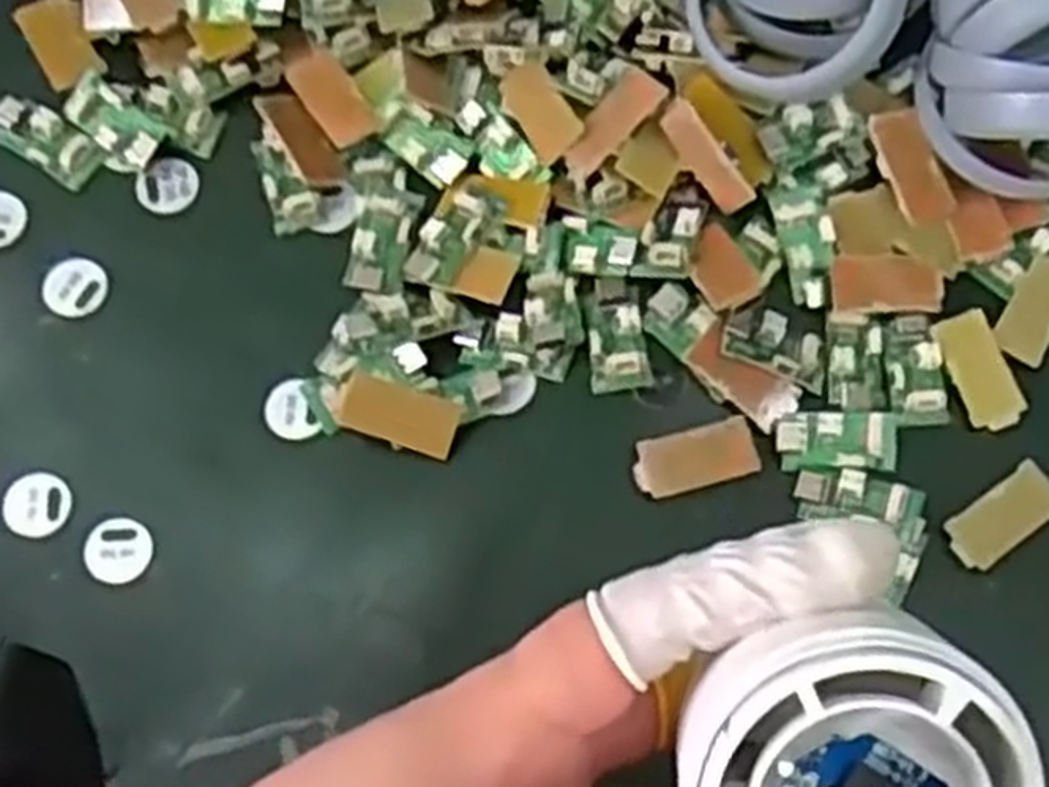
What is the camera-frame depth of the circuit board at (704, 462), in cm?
32.9
